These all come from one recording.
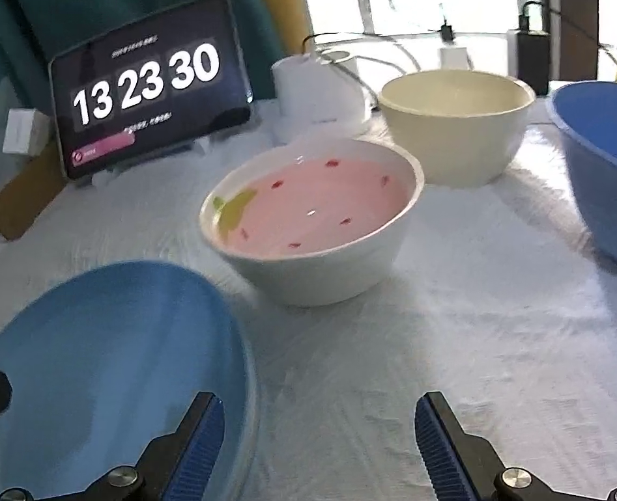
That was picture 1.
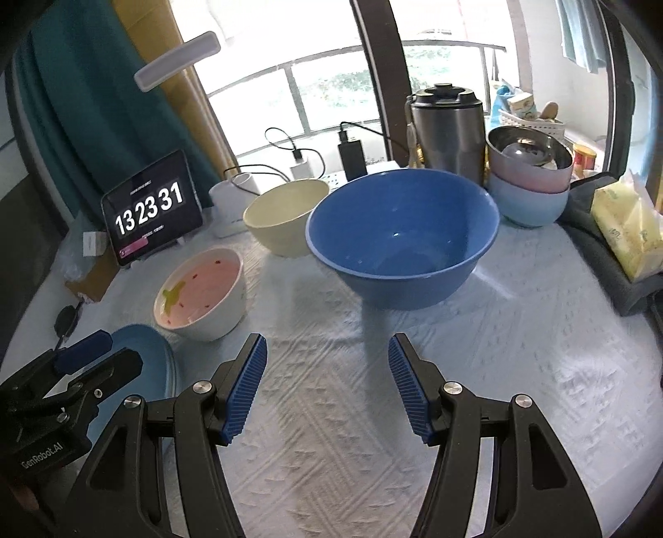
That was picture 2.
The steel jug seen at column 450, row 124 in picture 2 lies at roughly 21.4 cm from the camera.
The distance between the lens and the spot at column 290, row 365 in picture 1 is 19.5 cm.
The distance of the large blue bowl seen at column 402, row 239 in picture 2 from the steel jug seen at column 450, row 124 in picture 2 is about 14.2 cm.
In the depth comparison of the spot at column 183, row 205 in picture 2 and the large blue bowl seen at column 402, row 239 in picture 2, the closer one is the large blue bowl seen at column 402, row 239 in picture 2.
